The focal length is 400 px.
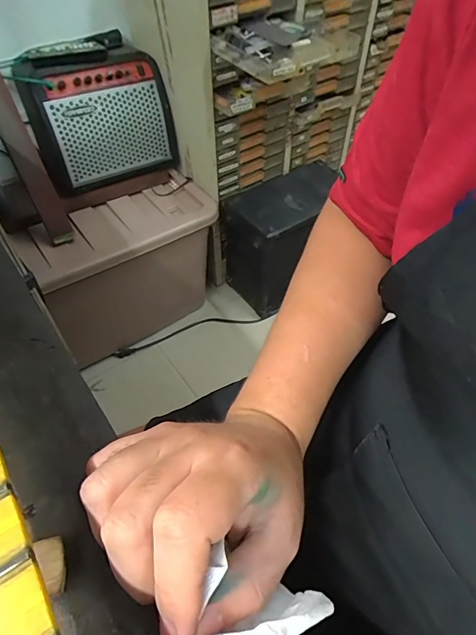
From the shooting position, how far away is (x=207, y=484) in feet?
0.57

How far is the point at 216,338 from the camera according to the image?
124.1 cm

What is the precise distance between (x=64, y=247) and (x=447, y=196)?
0.89 m

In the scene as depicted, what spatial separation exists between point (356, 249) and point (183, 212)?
71.4cm

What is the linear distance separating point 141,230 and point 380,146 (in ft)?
2.87

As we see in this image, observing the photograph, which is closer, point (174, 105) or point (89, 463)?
point (89, 463)

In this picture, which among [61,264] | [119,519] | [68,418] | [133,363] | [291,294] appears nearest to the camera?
[119,519]

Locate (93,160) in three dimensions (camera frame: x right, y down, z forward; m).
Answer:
(-0.358, -0.391, 1.011)

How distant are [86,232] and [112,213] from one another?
0.08 metres

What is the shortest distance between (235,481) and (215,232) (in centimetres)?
101.8

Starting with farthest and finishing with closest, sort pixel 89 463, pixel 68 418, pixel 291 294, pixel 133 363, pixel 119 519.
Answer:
pixel 133 363 → pixel 291 294 → pixel 68 418 → pixel 89 463 → pixel 119 519

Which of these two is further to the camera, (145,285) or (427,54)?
(145,285)

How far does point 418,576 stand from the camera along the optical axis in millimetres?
275

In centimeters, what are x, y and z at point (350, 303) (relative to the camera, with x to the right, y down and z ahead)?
(9.7, -1.2, 34.7)

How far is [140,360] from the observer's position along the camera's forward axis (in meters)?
1.19

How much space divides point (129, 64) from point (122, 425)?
2.892 ft

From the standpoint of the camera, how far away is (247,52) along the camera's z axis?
772mm

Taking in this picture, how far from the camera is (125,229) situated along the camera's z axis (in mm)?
1075

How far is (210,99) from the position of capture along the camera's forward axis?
0.89 meters

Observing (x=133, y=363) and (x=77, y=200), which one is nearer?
(x=77, y=200)

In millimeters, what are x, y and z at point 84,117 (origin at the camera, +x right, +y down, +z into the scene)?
(-356, -465, 948)

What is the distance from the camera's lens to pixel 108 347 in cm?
114.2

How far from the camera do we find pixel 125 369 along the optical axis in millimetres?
1166
